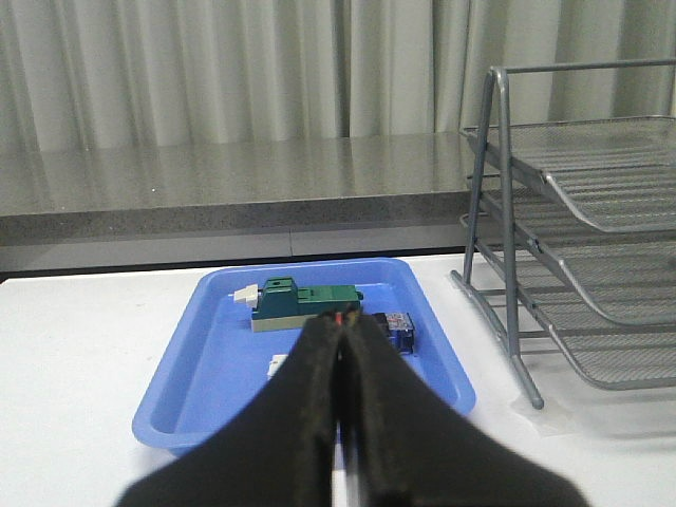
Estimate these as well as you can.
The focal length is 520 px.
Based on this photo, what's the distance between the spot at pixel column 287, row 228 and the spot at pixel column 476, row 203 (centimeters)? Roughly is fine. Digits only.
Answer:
29
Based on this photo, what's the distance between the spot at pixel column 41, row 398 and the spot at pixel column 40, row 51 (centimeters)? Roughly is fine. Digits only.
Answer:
103
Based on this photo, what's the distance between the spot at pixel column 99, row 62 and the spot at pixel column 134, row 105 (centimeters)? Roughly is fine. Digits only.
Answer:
12
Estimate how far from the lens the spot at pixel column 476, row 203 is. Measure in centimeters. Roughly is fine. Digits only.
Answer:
58
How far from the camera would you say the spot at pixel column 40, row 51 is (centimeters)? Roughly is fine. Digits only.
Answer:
122
